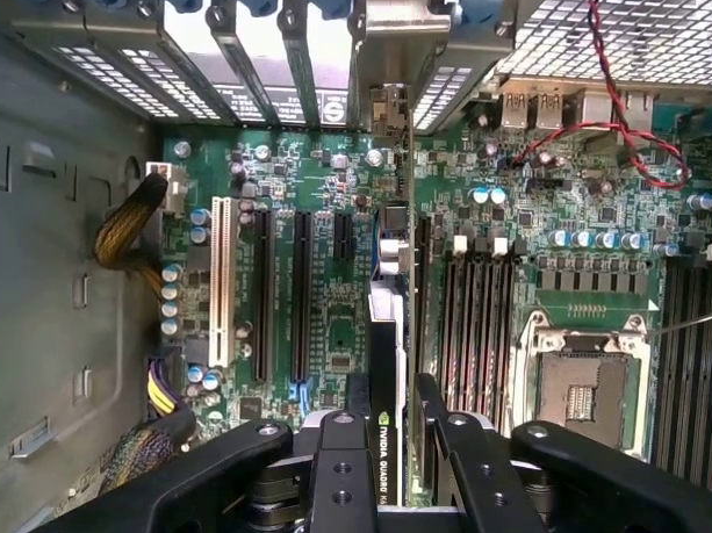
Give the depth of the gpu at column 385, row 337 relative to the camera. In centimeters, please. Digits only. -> 13.6
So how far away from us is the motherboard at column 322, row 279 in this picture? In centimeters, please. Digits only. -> 24.4
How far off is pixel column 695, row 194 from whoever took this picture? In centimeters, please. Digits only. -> 25.0
